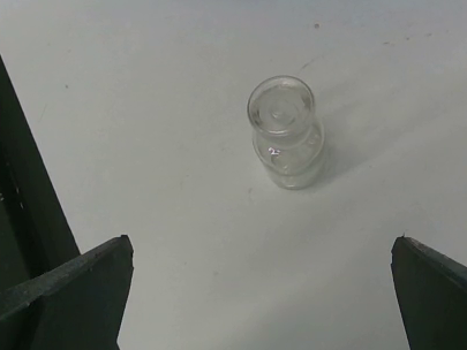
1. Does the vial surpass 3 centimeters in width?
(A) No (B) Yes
B
